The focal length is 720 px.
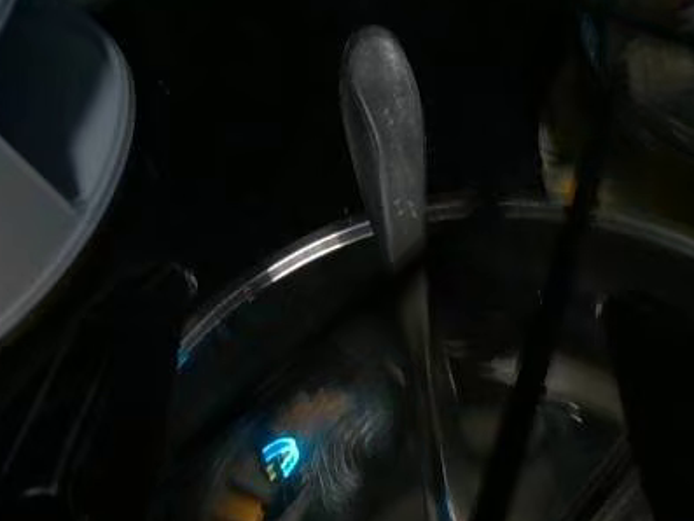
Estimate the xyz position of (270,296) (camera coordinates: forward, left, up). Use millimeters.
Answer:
(183, 20, -9)

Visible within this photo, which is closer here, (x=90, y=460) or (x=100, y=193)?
(x=90, y=460)

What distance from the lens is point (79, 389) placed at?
0.251ft

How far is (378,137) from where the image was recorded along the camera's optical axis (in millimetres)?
162

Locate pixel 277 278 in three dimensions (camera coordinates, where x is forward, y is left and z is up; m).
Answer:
(0.183, 0.018, -0.004)

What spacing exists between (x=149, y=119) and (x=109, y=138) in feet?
0.139

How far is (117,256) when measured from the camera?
1.003 feet

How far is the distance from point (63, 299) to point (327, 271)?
0.168m

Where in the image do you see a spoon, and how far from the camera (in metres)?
(385,161), 0.161 metres

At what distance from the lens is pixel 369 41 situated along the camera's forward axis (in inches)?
6.64

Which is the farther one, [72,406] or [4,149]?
[4,149]

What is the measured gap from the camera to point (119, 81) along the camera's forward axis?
0.337m

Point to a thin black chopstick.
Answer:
(534,383)

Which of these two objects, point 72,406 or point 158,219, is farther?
point 158,219

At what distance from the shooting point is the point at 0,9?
0.246 meters

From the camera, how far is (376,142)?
163mm

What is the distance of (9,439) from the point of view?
0.072 m

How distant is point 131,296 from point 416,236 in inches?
3.18

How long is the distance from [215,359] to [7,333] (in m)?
0.146
